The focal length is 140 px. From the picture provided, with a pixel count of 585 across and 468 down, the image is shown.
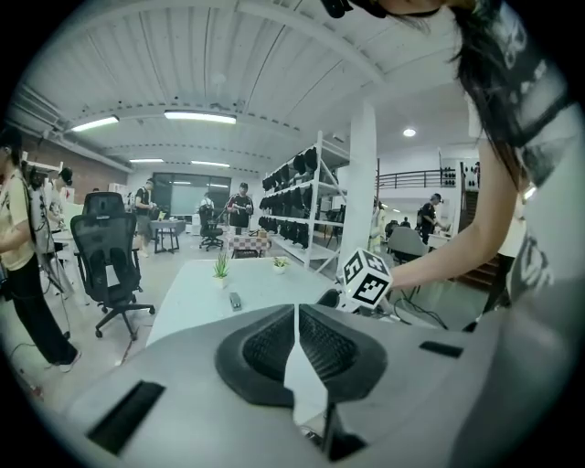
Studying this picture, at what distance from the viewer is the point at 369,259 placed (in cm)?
23.0

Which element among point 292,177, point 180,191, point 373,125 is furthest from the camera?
point 180,191

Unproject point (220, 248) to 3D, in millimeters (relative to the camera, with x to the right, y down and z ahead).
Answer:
(-2104, 393, 3694)

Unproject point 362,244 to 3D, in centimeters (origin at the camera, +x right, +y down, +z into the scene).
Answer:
(81.2, 11.8, 152.8)

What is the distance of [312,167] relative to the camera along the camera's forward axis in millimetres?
1376

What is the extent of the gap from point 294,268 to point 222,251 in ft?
10.58

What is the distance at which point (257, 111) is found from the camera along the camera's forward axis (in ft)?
6.49

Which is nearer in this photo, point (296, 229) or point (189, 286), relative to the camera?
point (189, 286)

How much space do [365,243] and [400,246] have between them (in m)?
0.41

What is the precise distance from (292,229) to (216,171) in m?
4.84

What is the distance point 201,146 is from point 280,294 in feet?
15.65

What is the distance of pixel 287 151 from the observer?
142.63 inches

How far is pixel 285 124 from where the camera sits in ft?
7.87

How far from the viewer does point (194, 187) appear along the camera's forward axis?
4.60 meters

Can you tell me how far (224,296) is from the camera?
423 mm

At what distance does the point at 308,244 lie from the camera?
4.744 feet

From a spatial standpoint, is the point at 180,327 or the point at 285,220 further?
the point at 285,220

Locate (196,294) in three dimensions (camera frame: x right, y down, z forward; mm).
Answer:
(-339, 210, 398)

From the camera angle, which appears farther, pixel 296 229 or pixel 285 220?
pixel 285 220

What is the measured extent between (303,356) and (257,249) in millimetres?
2070

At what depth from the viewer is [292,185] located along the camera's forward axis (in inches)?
81.89

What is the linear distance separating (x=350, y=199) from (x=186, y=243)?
4.49m

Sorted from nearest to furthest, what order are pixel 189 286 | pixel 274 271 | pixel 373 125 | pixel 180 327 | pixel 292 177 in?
pixel 180 327
pixel 189 286
pixel 274 271
pixel 373 125
pixel 292 177
